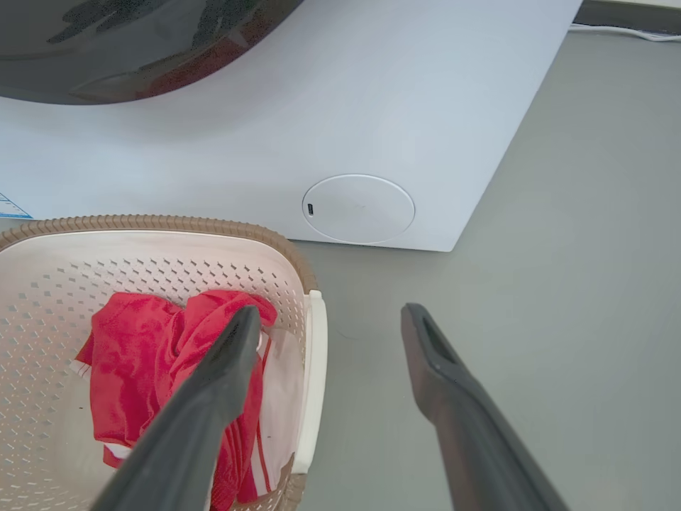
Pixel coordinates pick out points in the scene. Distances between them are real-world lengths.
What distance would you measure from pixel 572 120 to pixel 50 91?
24.49 inches

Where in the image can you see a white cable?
(672,40)

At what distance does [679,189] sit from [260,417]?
591 mm

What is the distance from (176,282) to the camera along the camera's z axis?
33.4cm

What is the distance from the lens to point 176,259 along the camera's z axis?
0.305m

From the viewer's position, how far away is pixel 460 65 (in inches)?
8.36

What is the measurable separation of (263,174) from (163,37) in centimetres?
14.8

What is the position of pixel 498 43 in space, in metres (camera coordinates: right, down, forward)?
(0.089, -0.120, 0.199)

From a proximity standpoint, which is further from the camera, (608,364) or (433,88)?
(608,364)

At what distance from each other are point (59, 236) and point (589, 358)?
0.505 meters

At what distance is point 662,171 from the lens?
1.583 feet

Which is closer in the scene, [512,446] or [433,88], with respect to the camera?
[512,446]

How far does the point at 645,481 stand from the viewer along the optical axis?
304mm

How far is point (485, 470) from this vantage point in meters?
0.063

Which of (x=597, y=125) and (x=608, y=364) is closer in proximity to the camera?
(x=608, y=364)

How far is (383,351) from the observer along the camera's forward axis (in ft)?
1.183

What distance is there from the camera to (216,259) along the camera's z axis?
29.8 cm

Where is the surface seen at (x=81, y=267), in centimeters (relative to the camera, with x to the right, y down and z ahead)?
(-23.9, 1.2, 30.9)
